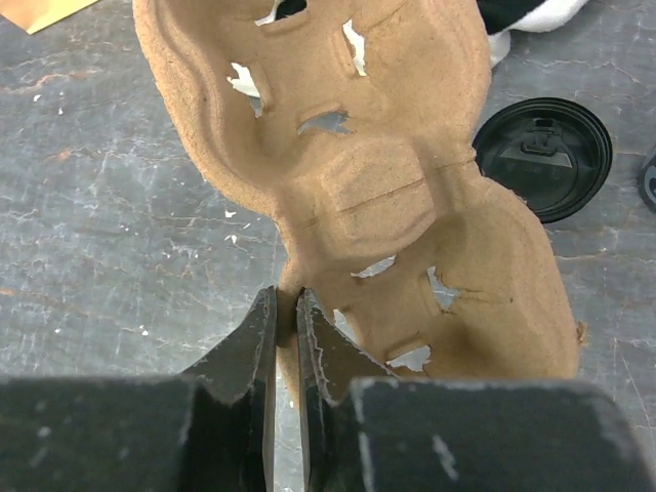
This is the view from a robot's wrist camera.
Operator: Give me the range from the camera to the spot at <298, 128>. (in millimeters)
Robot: about 168 mm
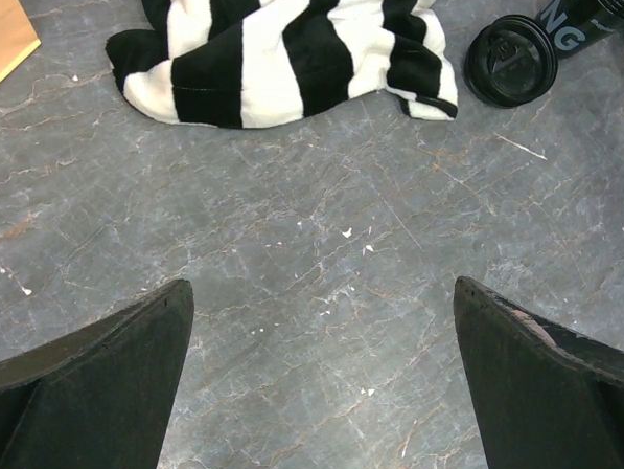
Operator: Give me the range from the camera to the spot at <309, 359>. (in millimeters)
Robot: about 392 mm
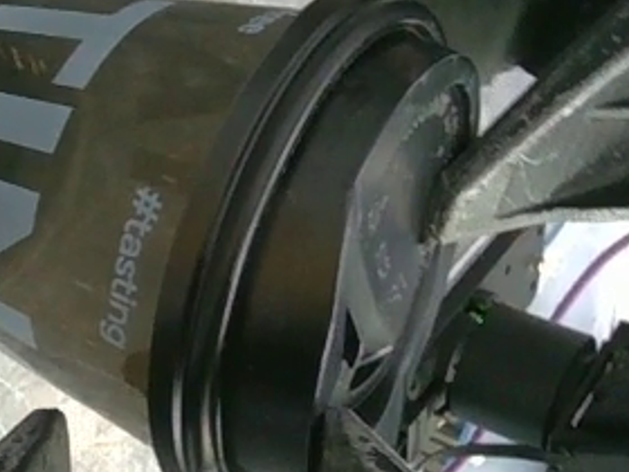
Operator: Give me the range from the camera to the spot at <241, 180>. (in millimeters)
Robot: about 125 mm
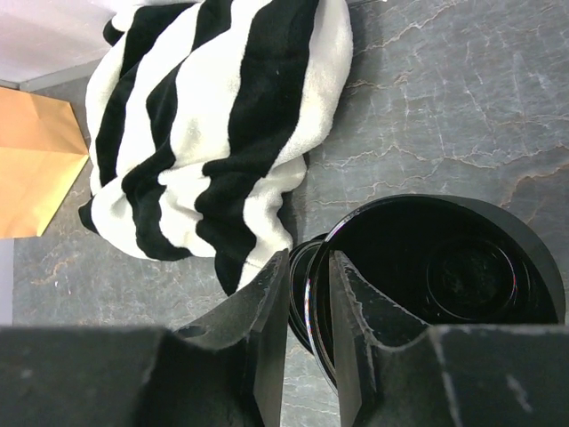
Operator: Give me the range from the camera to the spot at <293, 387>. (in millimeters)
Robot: about 343 mm
